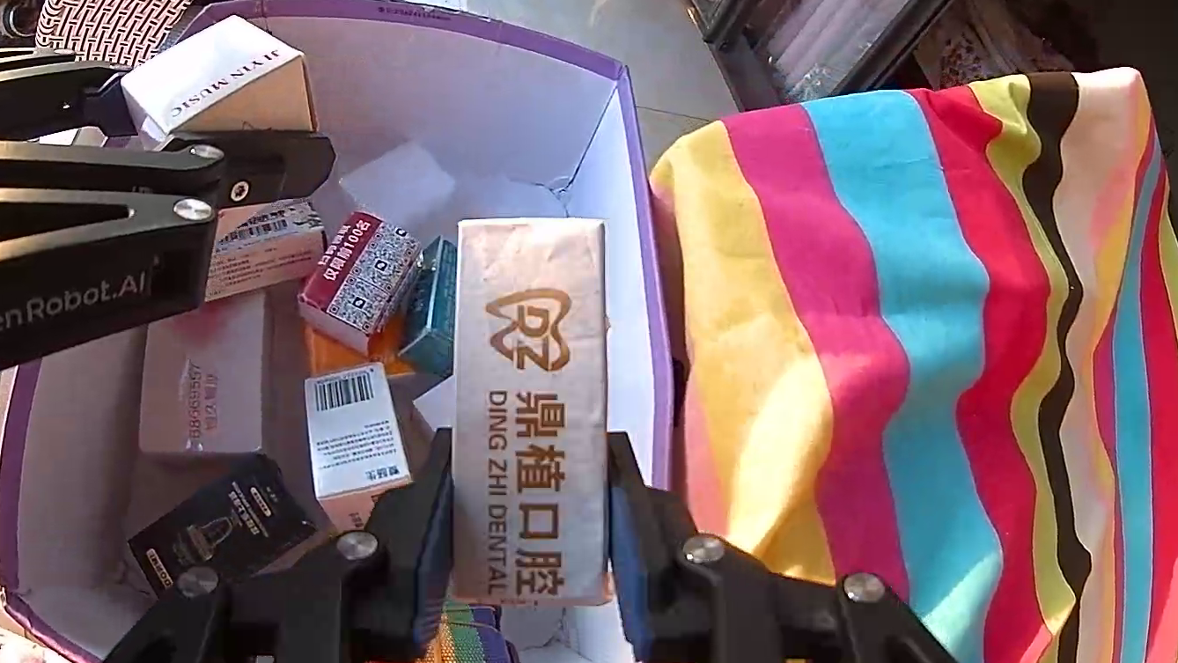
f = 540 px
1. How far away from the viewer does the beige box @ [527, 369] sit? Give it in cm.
10.4 centimetres, roughly.
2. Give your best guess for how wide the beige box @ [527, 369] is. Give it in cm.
I'd estimate 2.9 centimetres.
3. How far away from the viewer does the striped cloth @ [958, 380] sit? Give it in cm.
It's about 15.1 centimetres away.
